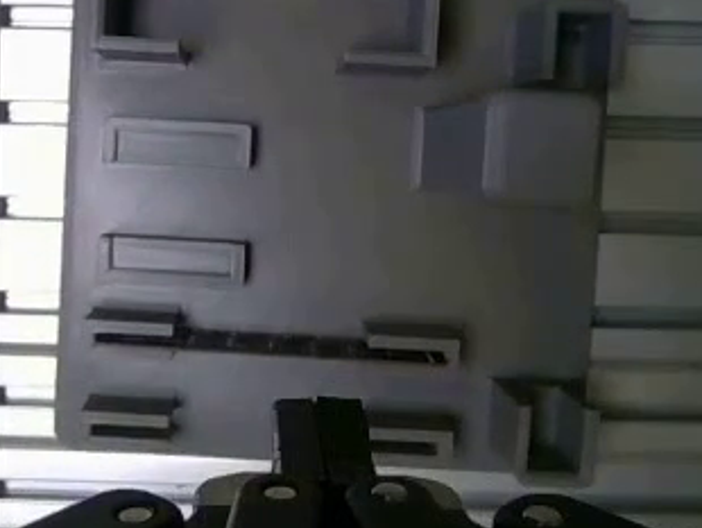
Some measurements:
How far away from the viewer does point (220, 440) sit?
370 millimeters

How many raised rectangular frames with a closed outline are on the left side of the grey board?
There are two of them.

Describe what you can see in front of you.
A large grey board with raised holders and rectangular frames sits on a surface of pale slats. A dark, narrow strip lies across the lower part of the board between two of the holders. Black gripper fingers reach in from the bottom of the view.

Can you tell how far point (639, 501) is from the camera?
400 millimeters

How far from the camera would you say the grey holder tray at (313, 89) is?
356 millimeters

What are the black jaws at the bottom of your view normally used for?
Gripping and picking up objects

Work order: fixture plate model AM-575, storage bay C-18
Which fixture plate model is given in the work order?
The fixture plate model is AM-575.

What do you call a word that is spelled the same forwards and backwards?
It is called a palindrome.

